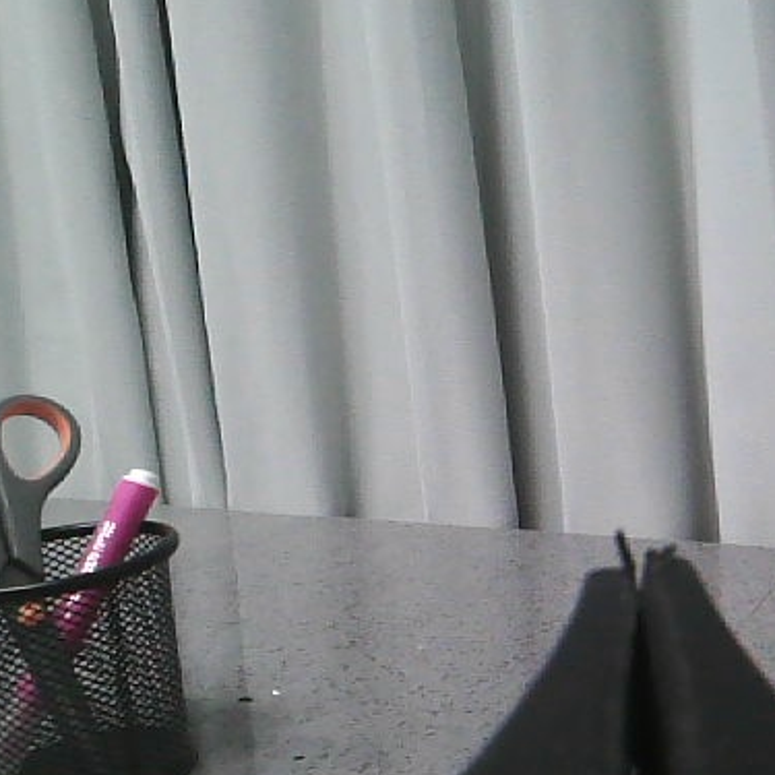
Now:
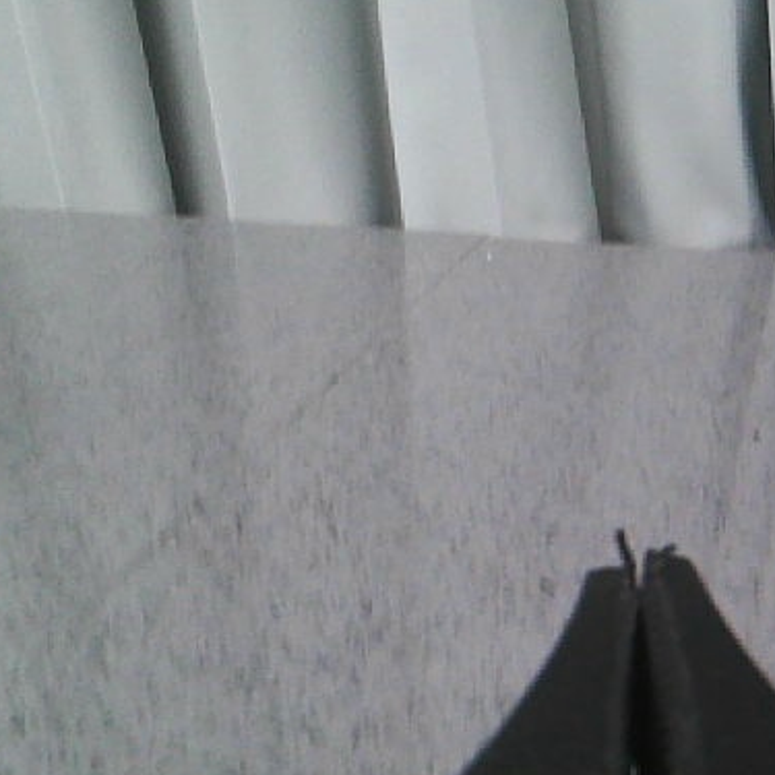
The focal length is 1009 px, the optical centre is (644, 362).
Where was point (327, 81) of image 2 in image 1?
[657, 408]
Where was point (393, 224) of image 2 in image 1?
[711, 538]
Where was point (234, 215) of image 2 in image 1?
[568, 529]
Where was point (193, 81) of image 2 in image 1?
[542, 410]
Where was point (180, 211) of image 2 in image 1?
[523, 526]
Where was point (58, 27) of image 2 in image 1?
[441, 370]
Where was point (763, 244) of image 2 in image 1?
out of view
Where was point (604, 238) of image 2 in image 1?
out of view
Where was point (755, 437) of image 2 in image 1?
out of view
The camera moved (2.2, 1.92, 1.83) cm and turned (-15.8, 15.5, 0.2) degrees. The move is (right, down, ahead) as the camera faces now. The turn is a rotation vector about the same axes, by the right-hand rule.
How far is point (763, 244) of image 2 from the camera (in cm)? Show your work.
Match in image 1: out of view, so can't triangulate
Estimated depth ≈ 64.9 cm
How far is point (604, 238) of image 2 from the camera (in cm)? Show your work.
Match in image 1: out of view, so can't triangulate
Estimated depth ≈ 67.8 cm
